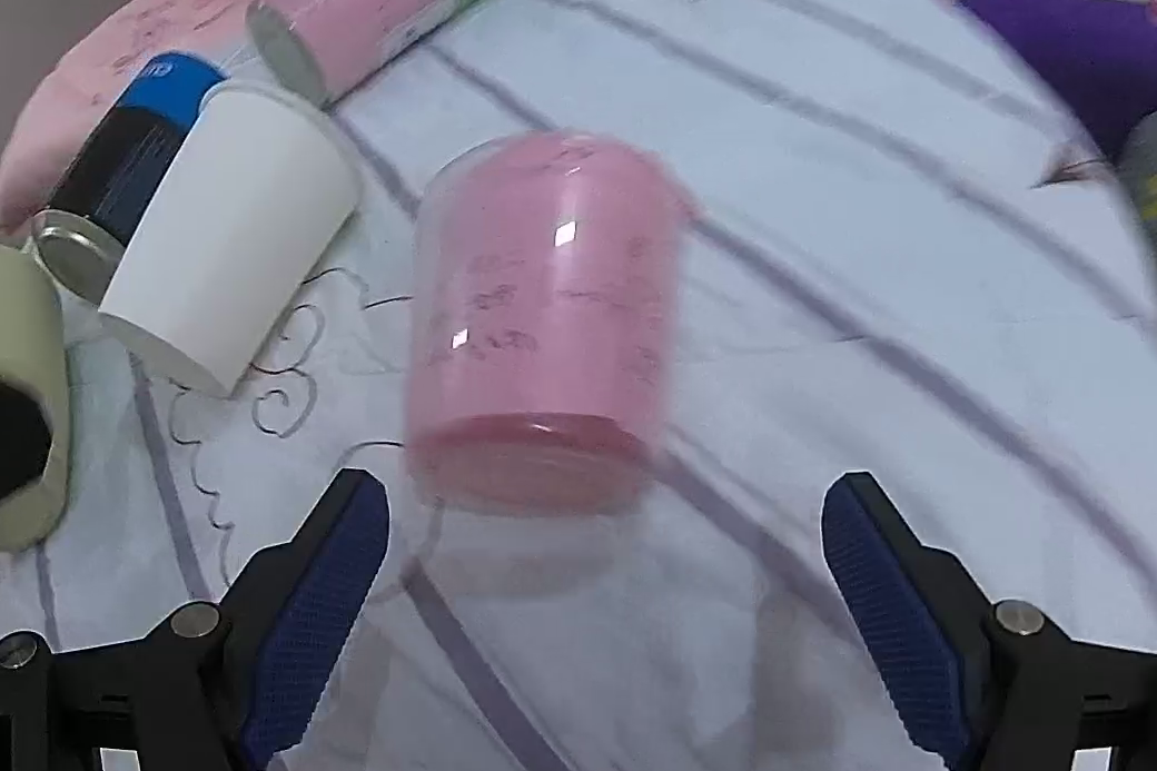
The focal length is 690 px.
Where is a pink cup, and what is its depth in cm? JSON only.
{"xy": [549, 241], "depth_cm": 13.2}
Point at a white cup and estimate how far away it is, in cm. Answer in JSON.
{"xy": [258, 191], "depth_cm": 18.8}
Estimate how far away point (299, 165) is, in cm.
19.8
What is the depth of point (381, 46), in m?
0.298
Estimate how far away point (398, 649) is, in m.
0.140
